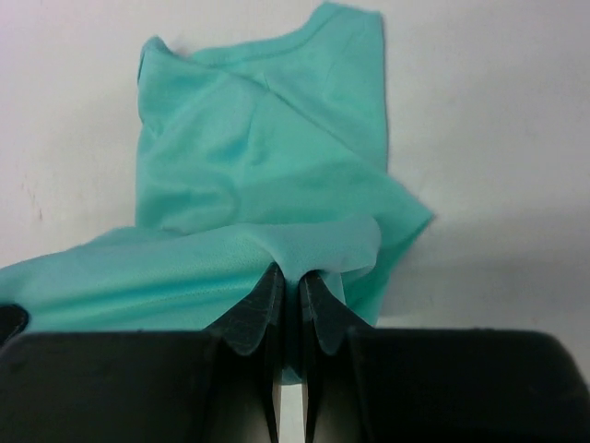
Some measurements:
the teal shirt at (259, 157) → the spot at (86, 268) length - 0.137m
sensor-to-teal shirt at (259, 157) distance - 0.272m
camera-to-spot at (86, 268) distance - 0.194m
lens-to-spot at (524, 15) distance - 0.216m
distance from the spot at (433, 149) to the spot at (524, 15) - 0.093m
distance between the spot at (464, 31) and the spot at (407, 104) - 0.055m
